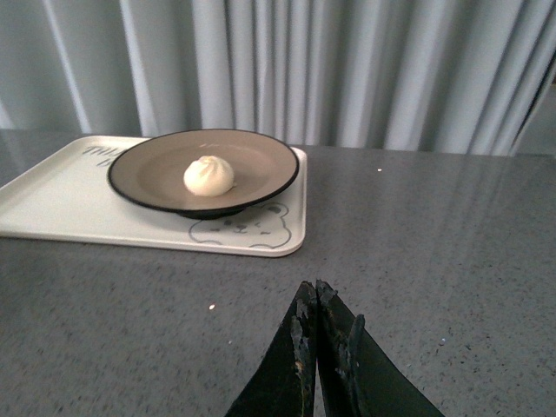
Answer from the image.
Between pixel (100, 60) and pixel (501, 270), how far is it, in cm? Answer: 66.6 centimetres.
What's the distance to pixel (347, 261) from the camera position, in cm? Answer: 35.6 centimetres.
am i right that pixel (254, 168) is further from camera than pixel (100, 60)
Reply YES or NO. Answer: NO.
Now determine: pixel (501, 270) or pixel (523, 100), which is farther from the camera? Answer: Pixel (523, 100).
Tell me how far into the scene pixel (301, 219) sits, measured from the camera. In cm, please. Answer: 40.4 centimetres.
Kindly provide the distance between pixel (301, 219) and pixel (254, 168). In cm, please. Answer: 11.0 centimetres.
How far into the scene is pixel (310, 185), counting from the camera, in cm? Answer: 50.1 centimetres.
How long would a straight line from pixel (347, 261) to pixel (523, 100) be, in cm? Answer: 44.3 centimetres.
